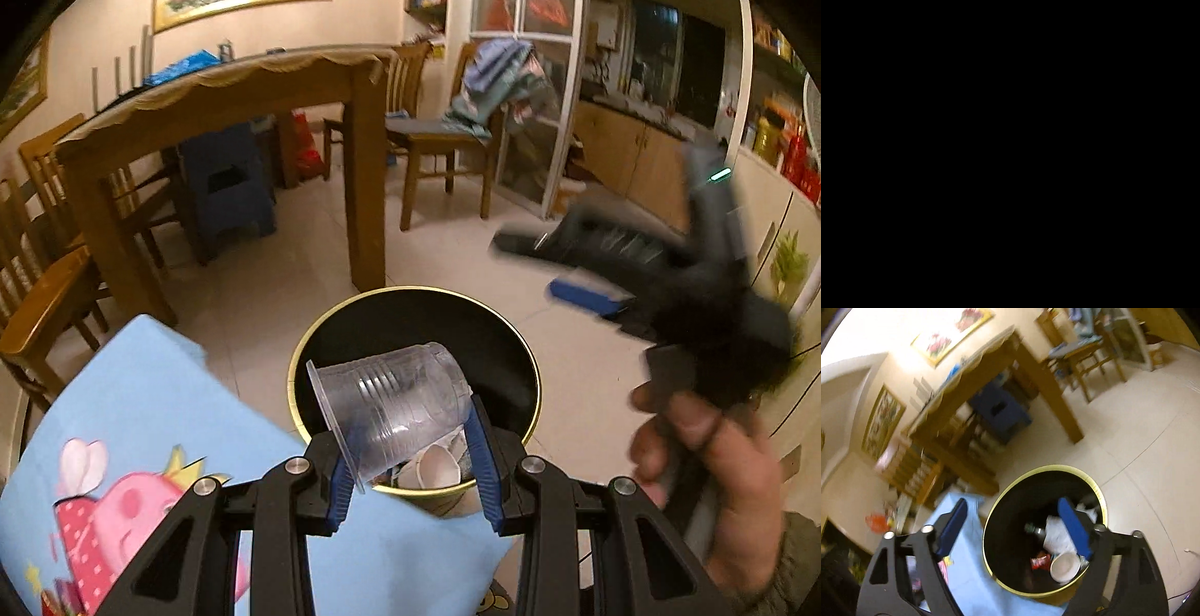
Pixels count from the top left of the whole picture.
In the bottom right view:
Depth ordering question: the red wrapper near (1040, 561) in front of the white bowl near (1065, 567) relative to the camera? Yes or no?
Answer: no
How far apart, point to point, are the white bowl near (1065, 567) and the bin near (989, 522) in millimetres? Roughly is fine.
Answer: about 201 mm
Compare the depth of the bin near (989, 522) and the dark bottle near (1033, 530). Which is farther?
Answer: the dark bottle
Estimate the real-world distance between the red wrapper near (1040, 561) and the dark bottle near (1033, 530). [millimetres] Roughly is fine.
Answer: about 89 mm
